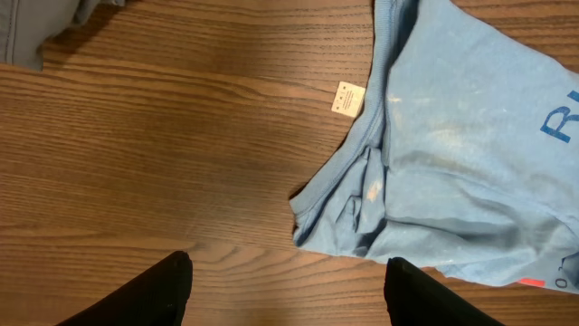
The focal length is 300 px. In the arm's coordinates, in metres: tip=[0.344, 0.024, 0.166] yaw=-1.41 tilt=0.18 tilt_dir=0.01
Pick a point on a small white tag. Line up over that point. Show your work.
Small white tag: at (348, 100)
Spot straight below the gripper: (284, 147)
Offset right in the picture ~ 0.054 m
Offset up in the picture ~ 0.042 m
Picture right, in the arm's axes = (cos(yaw), sin(yaw)) = (cos(-1.41), sin(-1.41)) = (0.160, -0.987)
Picture up, in the arm's axes = (-sin(yaw), cos(yaw)) = (0.987, 0.160)
Move = offset right * picture right + offset up * picture up = 0.054 * (0.160, -0.987) + 0.042 * (0.987, 0.160) = (0.050, -0.047) m
New position = tip + move = (0.344, 0.024) + (0.050, -0.047) = (0.394, -0.023) m
Distance to move = sqrt(0.050**2 + (-0.047)**2) = 0.069 m
Lined up before moving (within 0.02 m)? 0.069 >= 0.02, so no
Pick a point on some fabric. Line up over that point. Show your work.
Fabric: at (443, 190)
Spot straight below the gripper: (284, 147)
Offset right in the picture ~ 0.151 m
Offset up in the picture ~ -0.041 m
Picture right, in the arm's axes = (cos(yaw), sin(yaw)) = (cos(-1.41), sin(-1.41)) = (0.160, -0.987)
Picture up, in the arm's axes = (-sin(yaw), cos(yaw)) = (0.987, 0.160)
Move = offset right * picture right + offset up * picture up = 0.151 * (0.160, -0.987) + (-0.041) * (0.987, 0.160) = (-0.016, -0.156) m
New position = tip + move = (0.344, 0.024) + (-0.016, -0.156) = (0.328, -0.132) m
Distance to move = sqrt((-0.016)**2 + (-0.156)**2) = 0.157 m
Lined up before moving (within 0.02 m)? 0.157 >= 0.02, so no
